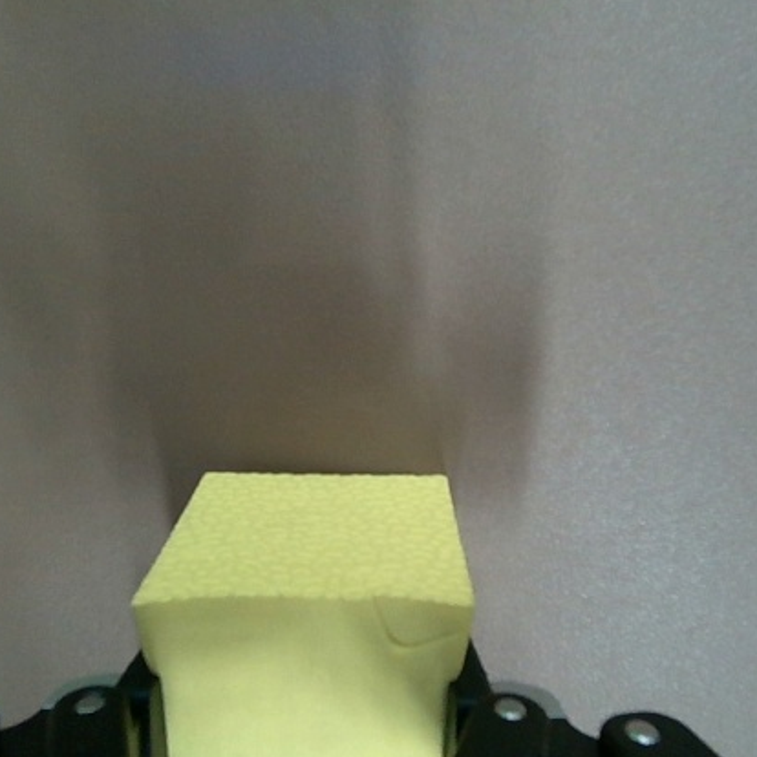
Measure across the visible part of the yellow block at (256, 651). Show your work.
True size ≈ 5.4 cm
Endpoints: (145, 651), (463, 651)
Size in pixels = 463 − 145 = 318 px
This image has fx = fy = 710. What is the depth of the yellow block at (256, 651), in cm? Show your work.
Distance = focal length × true size / size in pixels = 710 × 5.4 / 318 = 12.1 cm
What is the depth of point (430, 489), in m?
0.162
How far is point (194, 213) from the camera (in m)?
0.166
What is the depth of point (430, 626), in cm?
11.8
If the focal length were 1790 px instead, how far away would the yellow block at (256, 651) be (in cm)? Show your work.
Distance = focal length × true size / size in pixels = 1790 × 5.4 / 318 = 30.4 cm
